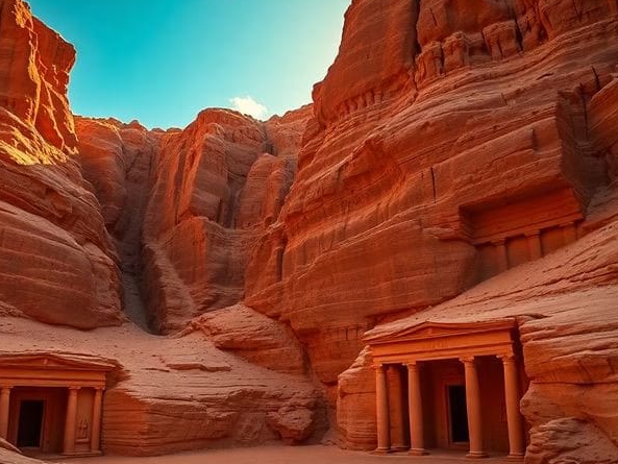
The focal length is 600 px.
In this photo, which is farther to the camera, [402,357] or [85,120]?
[85,120]

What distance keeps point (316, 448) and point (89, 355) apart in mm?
11049

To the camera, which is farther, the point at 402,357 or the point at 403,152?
the point at 403,152

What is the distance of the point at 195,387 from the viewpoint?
2878cm

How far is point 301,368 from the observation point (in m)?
33.9

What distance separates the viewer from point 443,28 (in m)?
35.7

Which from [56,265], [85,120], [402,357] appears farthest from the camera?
[85,120]

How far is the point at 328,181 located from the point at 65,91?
27027mm

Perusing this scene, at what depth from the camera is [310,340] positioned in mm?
33825

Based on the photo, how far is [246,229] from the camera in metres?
52.5

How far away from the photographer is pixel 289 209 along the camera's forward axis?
39.0 m

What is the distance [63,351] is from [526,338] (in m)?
18.9

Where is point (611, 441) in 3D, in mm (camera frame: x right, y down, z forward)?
(7172, 4996, 15197)

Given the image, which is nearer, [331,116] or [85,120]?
[331,116]

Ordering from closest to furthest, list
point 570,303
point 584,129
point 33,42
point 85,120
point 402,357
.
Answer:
1. point 570,303
2. point 402,357
3. point 584,129
4. point 33,42
5. point 85,120

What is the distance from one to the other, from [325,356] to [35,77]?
99.2 feet

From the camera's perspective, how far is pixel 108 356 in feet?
97.1

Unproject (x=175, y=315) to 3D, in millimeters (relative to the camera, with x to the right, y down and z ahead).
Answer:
(-10171, 6341, 45371)

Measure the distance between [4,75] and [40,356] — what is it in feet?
85.8

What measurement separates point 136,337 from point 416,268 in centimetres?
1897

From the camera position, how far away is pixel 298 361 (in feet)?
112

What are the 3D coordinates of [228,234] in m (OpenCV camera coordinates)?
(-6.95, 0.18, 51.67)

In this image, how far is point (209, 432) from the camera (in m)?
27.2
